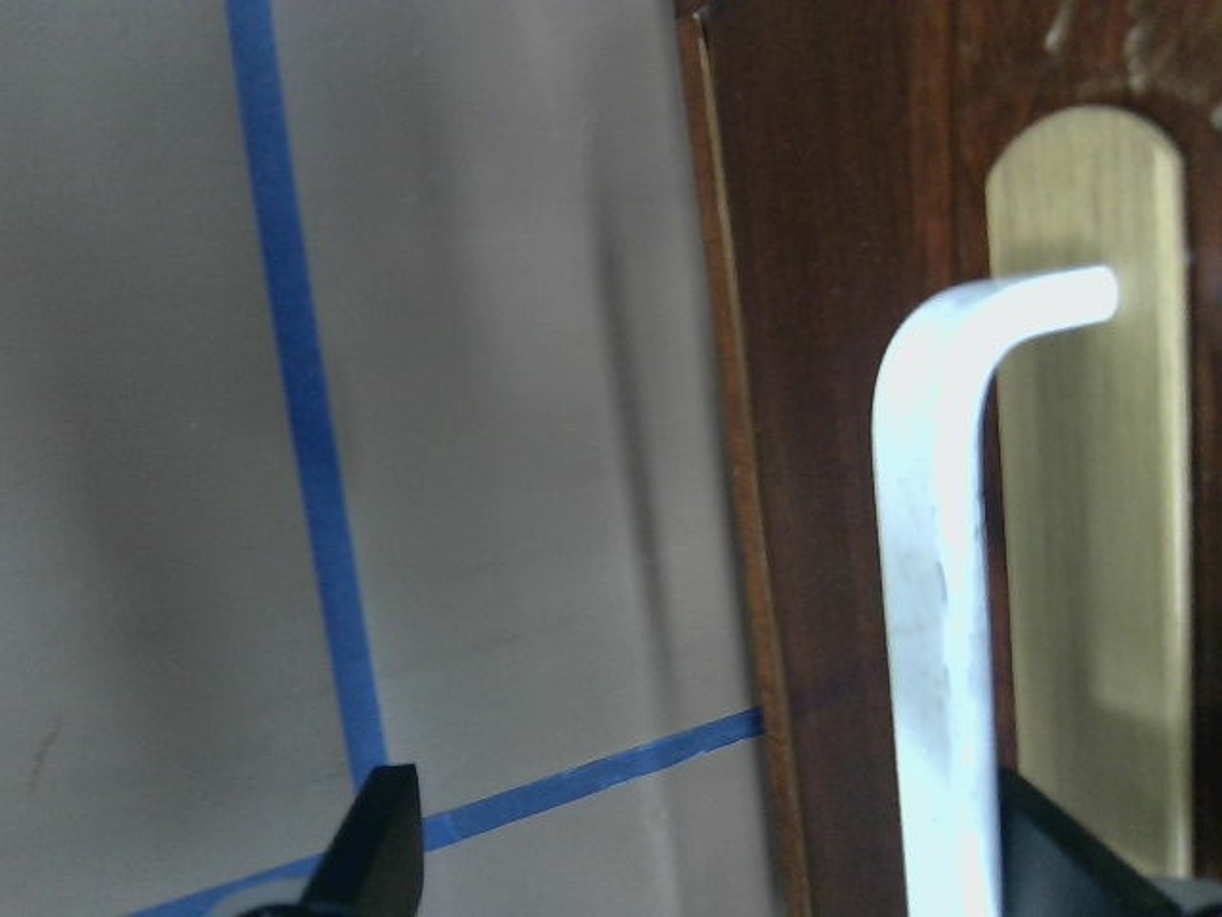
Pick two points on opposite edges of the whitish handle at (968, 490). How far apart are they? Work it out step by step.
Physical size ~ 8.8 cm
Edge pixels: (901, 844), (1009, 279)
Size in the image = sqrt((1009 - 901)**2 + (844 - 279)**2) = 575 px
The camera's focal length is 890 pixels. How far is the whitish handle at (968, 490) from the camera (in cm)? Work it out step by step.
Depth = focal length * physical size / size in the image = 890 * 8.8 / 575 = 13.6 cm
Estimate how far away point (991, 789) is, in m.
0.129
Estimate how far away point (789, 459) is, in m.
0.249
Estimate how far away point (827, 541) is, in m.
0.241
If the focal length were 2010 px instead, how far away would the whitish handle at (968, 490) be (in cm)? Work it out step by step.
Depth = focal length * physical size / size in the image = 2010 * 8.8 / 575 = 30.8 cm
